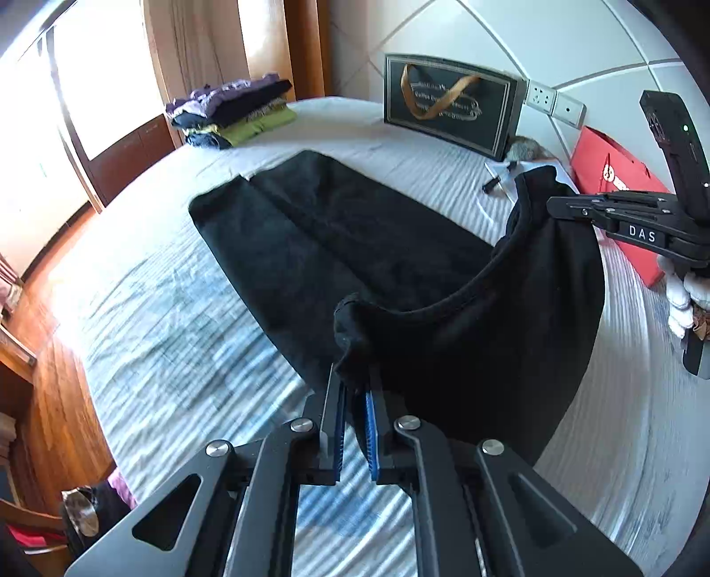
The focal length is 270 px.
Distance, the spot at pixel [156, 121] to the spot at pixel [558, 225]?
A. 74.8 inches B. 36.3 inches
A
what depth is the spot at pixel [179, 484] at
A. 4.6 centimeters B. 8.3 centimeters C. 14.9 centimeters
A
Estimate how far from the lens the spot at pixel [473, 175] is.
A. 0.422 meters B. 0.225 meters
A
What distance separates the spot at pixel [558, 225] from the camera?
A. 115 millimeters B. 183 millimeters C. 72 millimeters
B
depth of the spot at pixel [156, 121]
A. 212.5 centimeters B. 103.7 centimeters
B
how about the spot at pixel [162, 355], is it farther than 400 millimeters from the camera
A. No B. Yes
A
